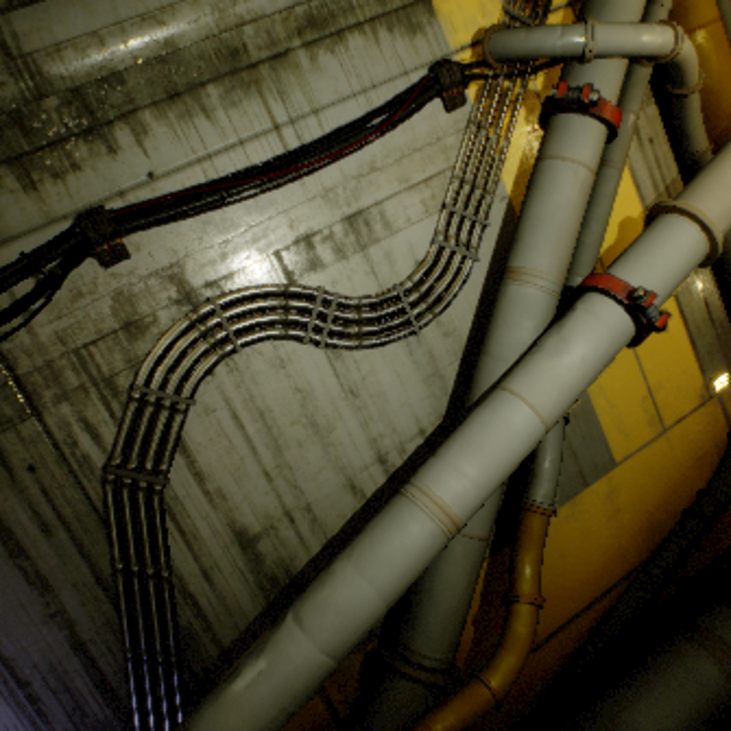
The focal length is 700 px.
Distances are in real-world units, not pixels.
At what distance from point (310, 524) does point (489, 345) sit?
2.01 m

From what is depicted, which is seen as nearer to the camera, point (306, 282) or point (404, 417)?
point (306, 282)

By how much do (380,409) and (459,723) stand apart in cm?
238

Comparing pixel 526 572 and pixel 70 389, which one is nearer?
pixel 70 389

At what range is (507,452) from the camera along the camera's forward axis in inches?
188

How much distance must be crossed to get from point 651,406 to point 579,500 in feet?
3.92

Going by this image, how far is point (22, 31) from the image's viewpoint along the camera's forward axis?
14.6 feet

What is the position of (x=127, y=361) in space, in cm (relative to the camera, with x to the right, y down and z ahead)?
(-169, -3, 501)

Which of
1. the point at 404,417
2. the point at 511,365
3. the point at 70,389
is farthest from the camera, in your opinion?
the point at 404,417

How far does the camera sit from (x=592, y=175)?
5.52 m

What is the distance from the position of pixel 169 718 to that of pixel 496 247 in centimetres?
455

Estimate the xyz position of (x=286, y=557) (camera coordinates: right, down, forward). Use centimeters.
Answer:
(-62, 152, 553)

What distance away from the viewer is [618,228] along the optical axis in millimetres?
6510

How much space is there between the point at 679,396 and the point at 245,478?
14.3ft

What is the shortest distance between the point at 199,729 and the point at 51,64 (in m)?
4.37

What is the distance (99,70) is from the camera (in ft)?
15.8

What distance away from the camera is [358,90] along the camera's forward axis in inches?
217

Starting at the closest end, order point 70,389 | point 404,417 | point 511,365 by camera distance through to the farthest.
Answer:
point 70,389, point 511,365, point 404,417

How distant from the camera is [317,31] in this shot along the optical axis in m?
5.36

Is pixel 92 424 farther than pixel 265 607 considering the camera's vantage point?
No

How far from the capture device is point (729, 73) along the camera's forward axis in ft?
21.5

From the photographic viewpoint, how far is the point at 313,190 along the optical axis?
17.8 feet

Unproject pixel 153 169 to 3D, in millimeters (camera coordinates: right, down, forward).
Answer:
(-1504, -1399, 4993)
